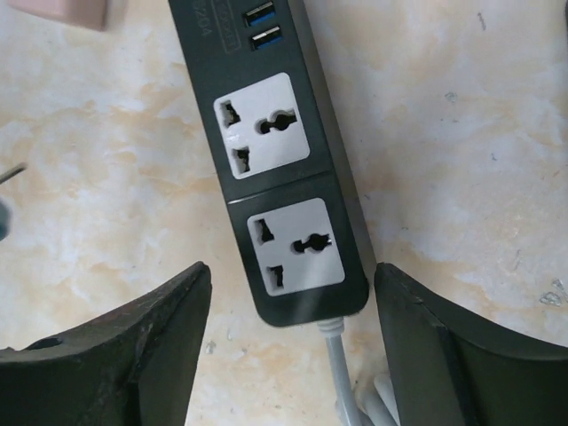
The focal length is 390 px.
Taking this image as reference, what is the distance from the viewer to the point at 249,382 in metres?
0.213

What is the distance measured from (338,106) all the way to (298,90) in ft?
0.115

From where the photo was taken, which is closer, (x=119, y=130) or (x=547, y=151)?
(x=547, y=151)

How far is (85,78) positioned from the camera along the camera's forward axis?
0.216m

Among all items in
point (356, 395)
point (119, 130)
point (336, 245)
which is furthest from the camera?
point (119, 130)

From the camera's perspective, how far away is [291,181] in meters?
0.150

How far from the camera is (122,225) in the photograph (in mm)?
224

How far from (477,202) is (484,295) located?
0.042 metres

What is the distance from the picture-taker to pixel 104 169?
222 millimetres

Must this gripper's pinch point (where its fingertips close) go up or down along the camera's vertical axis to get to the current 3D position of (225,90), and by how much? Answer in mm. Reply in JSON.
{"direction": "up", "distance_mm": 70}

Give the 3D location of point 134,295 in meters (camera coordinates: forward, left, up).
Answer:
(0.229, 0.088, -0.048)

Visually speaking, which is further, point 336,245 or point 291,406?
point 291,406

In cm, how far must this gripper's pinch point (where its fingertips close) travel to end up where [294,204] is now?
2.5

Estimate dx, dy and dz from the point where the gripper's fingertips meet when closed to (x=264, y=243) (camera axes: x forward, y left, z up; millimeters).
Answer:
(9, 12, 9)

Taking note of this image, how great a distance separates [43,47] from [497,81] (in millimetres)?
237

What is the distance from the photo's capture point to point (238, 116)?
0.513ft

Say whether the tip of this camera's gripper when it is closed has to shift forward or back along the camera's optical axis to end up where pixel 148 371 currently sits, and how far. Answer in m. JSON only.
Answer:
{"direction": "back", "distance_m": 0.062}

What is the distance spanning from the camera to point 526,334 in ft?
0.531

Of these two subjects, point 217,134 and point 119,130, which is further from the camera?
point 119,130

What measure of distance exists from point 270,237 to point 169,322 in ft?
0.211

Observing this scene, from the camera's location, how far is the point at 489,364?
5.9 centimetres

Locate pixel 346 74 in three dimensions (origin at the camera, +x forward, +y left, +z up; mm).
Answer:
(170, -28, 62)

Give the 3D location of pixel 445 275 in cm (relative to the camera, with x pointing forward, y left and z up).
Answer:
(17.0, -7.3, -2.8)

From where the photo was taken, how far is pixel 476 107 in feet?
0.509

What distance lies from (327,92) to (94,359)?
14.0 cm

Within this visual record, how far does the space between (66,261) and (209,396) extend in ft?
0.395

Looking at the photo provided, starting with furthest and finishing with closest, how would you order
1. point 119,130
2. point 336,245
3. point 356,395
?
1. point 119,130
2. point 356,395
3. point 336,245
